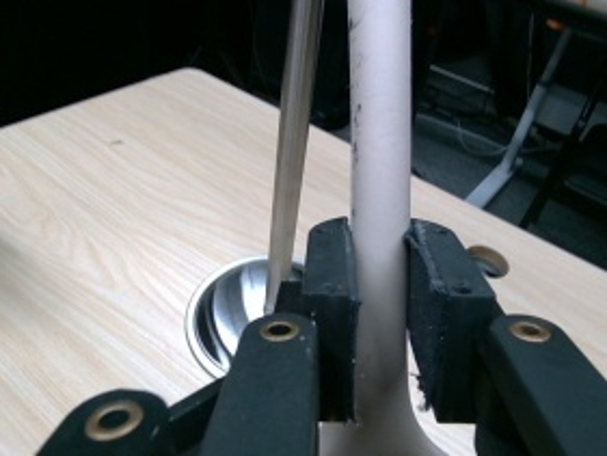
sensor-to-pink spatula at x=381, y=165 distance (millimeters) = 93
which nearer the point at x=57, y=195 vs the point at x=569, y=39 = point at x=57, y=195
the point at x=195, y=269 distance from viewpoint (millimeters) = 452
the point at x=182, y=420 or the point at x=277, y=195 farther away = point at x=277, y=195
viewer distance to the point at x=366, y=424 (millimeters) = 98
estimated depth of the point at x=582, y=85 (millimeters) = 1450
